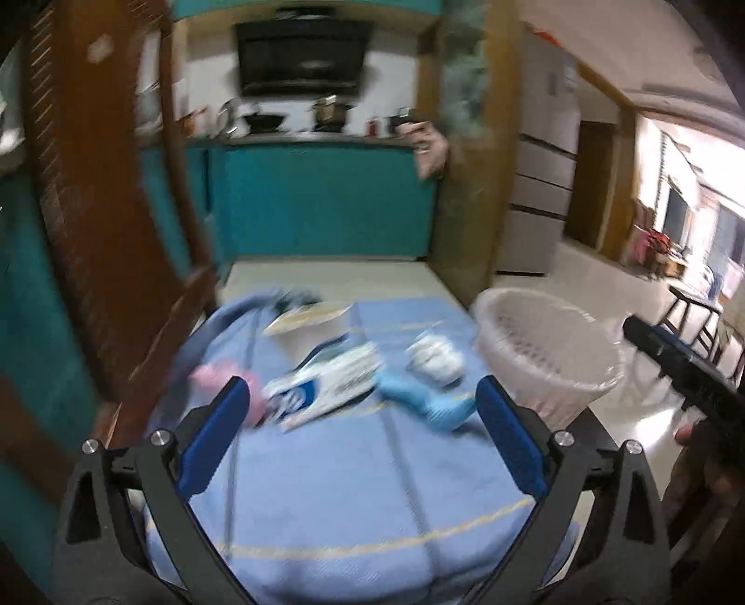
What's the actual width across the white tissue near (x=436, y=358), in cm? It's about 5.2 cm across.
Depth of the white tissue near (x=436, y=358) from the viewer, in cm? Depth: 33.5 cm.
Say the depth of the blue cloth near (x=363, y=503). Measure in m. I'd estimate 0.207 m.
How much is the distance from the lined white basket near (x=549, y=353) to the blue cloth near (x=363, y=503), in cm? It comes to 48.1 cm.
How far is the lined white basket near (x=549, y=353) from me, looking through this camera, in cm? Estimated at 48.8 cm.
